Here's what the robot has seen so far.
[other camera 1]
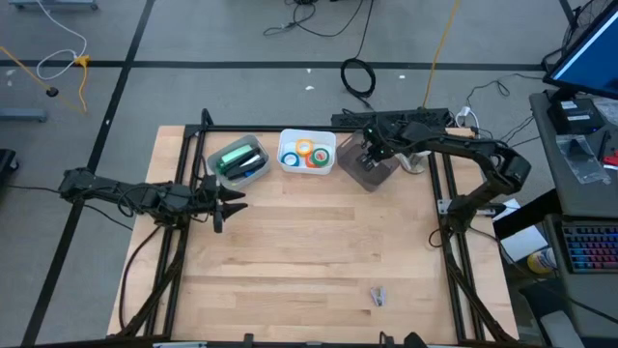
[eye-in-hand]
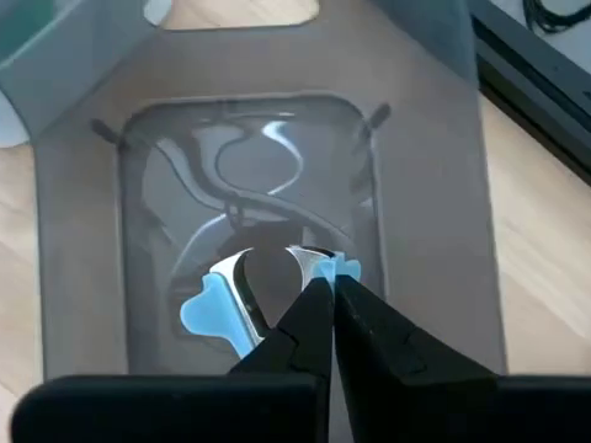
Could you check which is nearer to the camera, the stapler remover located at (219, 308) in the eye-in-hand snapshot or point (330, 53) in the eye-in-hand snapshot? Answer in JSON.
{"answer": "stapler remover located at (219, 308) in the eye-in-hand snapshot"}
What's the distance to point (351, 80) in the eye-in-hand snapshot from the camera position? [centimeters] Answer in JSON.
{"answer_cm": 19.9}
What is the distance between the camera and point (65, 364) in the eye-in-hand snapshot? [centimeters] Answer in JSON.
{"answer_cm": 17.9}
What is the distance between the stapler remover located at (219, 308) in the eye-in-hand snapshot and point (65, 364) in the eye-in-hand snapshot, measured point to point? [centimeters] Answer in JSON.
{"answer_cm": 9.5}
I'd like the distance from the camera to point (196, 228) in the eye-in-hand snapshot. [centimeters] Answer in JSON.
{"answer_cm": 18.8}
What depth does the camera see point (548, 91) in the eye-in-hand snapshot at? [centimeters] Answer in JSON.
{"answer_cm": 19.5}
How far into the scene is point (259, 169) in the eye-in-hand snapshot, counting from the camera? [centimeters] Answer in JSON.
{"answer_cm": 19.2}
